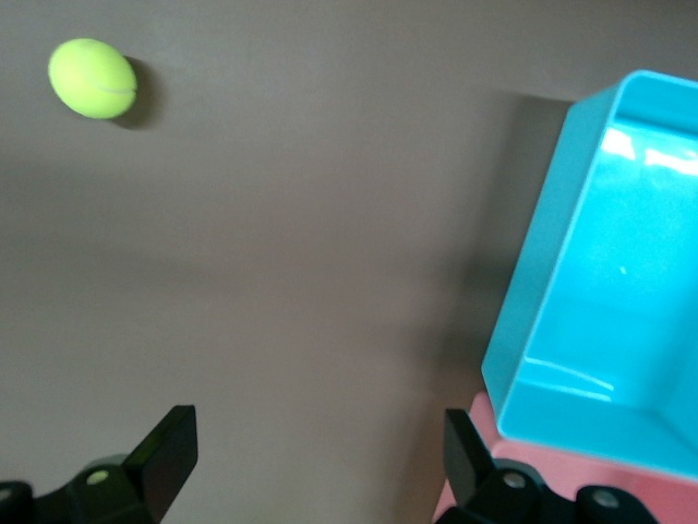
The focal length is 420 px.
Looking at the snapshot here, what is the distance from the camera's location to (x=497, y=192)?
42.8cm

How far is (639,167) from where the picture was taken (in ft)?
1.376

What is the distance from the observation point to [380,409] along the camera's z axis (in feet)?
1.635

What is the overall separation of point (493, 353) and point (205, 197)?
34.5 cm

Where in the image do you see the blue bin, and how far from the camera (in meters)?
(610, 307), 0.457 meters

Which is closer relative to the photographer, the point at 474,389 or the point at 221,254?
the point at 221,254

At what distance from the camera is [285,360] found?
48.5 centimetres

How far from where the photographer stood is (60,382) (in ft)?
1.646

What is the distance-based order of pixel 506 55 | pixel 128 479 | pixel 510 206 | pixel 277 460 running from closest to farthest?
pixel 128 479 → pixel 506 55 → pixel 510 206 → pixel 277 460

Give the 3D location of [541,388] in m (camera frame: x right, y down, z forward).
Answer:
(0.218, 0.143, 0.482)

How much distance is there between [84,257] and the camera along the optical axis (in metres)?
0.459

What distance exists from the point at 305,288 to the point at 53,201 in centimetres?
28.3

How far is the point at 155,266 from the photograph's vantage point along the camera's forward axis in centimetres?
46.0

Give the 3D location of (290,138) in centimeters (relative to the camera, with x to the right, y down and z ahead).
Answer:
(-6.1, -12.5, 42.0)

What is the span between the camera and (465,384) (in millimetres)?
486

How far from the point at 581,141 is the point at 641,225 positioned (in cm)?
14.5

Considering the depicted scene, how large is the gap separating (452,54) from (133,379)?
49.7 cm

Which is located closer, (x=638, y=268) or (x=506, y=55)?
(x=506, y=55)
